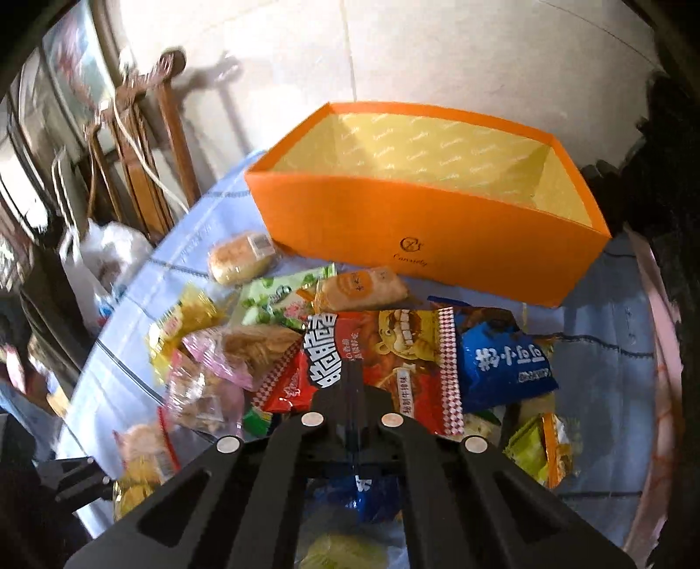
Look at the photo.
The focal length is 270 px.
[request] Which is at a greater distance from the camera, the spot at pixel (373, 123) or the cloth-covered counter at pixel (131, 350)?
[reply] the spot at pixel (373, 123)
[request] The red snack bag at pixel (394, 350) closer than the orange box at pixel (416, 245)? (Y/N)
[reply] Y
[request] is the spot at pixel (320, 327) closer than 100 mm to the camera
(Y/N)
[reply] N
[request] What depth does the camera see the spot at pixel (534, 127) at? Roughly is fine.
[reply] 28 cm
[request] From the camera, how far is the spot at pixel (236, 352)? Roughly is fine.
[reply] 19 cm
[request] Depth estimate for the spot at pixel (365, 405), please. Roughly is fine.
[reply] 9 cm
